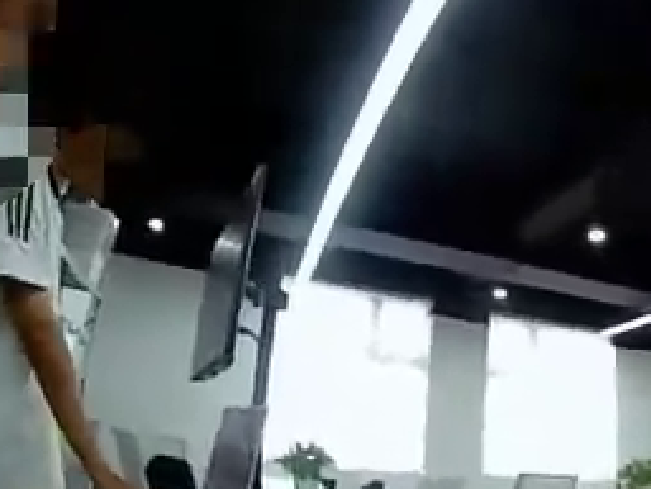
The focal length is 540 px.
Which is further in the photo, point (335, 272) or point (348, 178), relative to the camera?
point (335, 272)

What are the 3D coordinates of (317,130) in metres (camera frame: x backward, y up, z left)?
(-3.330, 0.706, 0.072)

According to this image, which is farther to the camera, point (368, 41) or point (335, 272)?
point (335, 272)

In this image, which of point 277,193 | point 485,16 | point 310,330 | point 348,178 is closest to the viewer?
point 485,16

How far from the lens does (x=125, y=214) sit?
15.514 ft

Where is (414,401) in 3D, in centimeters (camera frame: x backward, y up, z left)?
(-475.6, -144.6, -78.2)

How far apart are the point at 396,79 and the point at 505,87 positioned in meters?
0.693

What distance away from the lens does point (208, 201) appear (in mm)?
4332

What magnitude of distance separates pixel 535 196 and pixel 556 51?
4.440ft

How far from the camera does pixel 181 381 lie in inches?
173.26

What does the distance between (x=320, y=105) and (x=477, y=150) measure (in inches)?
40.33

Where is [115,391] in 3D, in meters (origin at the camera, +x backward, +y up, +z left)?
(-4.253, -1.149, 1.887)

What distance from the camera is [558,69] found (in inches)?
97.17

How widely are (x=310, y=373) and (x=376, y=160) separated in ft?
6.993

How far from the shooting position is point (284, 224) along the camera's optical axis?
4.253 metres

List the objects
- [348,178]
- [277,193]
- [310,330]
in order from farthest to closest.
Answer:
1. [310,330]
2. [277,193]
3. [348,178]

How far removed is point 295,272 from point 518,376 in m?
2.397

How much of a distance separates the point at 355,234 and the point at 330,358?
122.4 cm

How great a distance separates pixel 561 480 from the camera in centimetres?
263.5

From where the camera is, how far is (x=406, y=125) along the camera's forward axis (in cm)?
319.1

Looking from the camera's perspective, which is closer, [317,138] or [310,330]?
[317,138]

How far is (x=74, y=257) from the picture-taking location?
3.062 metres

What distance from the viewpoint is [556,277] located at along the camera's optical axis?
445.4cm
